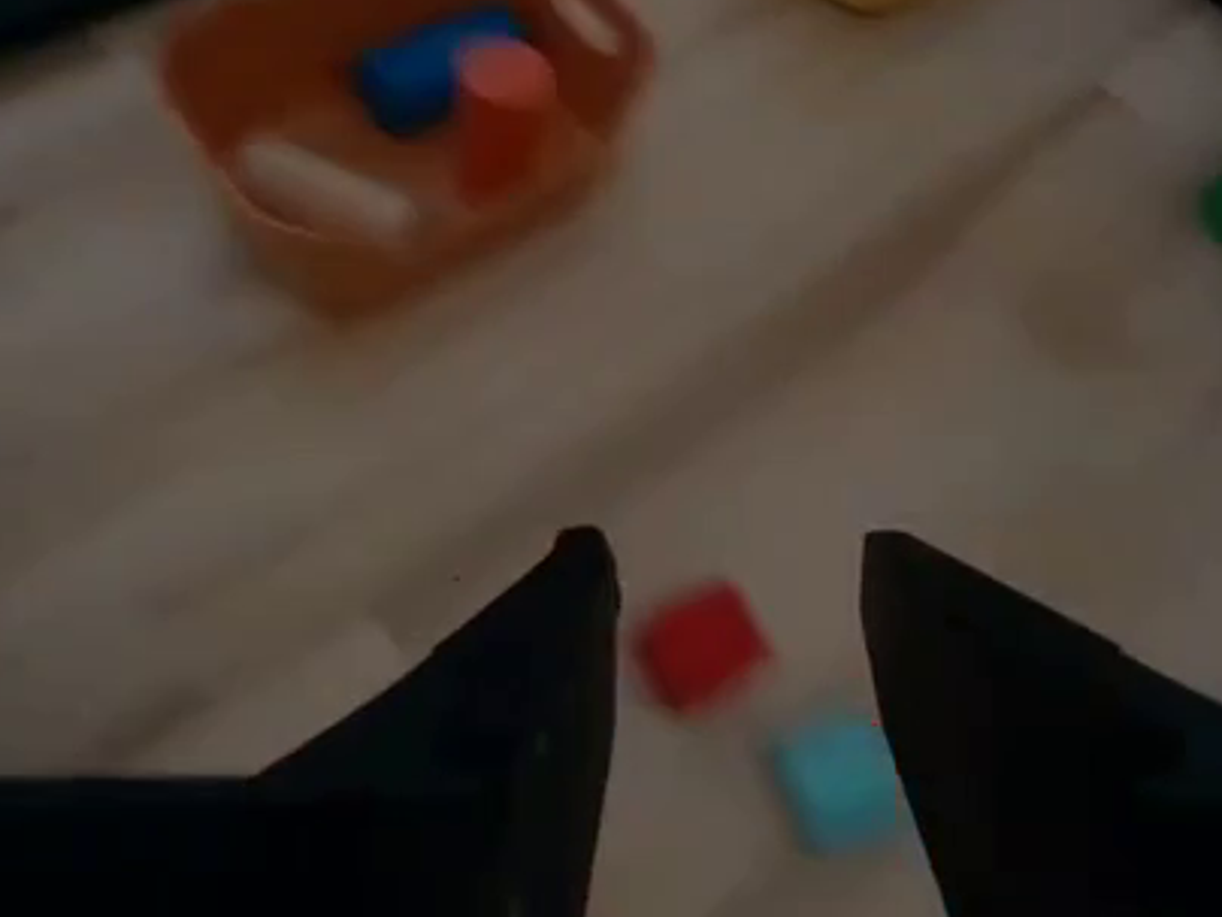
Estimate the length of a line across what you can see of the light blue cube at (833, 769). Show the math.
Actual size: about 4.0 cm
Edge pixels: (815, 715), (859, 847)
Apparent size = sqrt((859 - 815)^2 + (847 - 715)^2) = 139 px
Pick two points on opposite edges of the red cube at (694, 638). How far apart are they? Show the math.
Actual size: about 3.4 cm
Edge pixels: (672, 594), (725, 700)
Apparent size = sqrt((725 - 672)^2 + (700 - 594)^2) = 119 px
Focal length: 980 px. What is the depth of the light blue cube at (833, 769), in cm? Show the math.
Depth = focal length * actual size / apparent size = 980 * 4.0 / 139 = 28.2 cm
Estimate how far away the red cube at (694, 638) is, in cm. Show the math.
Depth = focal length * actual size / apparent size = 980 * 3.4 / 119 = 28.0 cm
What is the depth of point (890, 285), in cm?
39.8
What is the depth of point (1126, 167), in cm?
45.9
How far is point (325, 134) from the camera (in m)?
0.367
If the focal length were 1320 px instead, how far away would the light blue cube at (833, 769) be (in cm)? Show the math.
Depth = focal length * actual size / apparent size = 1320 * 4.0 / 139 = 38.0 cm
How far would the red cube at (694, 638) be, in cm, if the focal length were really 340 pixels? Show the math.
Depth = focal length * actual size / apparent size = 340 * 3.4 / 119 = 9.7 cm
